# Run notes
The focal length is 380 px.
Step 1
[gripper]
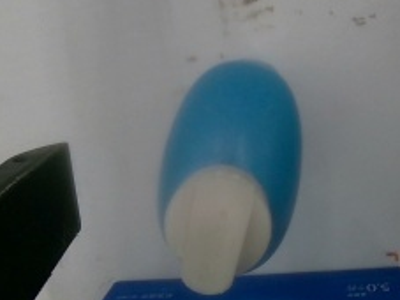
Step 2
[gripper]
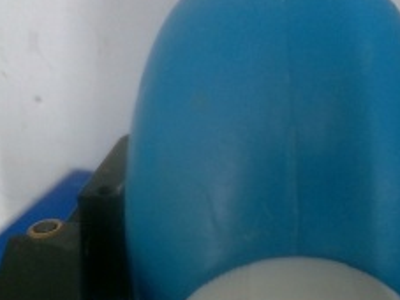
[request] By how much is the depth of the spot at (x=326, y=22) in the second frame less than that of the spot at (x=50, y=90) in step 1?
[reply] 24.3 cm
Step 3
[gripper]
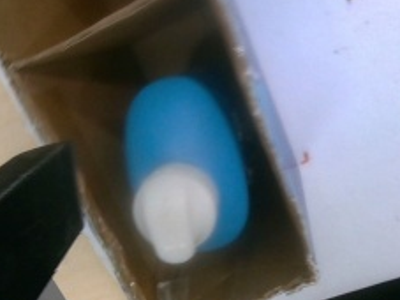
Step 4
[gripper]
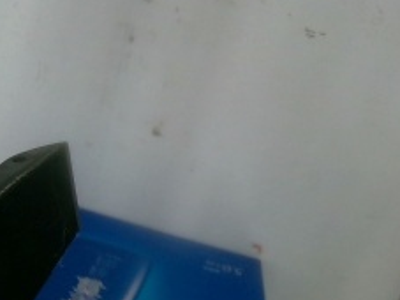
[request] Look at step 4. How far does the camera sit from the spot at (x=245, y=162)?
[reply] around 31.7 cm
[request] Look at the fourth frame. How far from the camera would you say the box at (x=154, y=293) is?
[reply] around 26.3 cm
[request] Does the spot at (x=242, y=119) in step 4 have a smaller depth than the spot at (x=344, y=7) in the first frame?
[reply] no
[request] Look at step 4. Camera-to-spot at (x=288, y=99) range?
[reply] around 30.0 cm
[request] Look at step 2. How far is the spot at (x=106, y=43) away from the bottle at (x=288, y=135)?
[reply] around 24.7 cm
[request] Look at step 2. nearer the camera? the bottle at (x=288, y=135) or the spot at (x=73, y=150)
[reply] the bottle at (x=288, y=135)
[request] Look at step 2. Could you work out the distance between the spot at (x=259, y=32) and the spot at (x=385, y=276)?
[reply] around 4.7 cm
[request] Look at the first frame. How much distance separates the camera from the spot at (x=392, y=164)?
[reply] around 28.5 cm
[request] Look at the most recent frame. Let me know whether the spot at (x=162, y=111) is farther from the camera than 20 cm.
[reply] yes
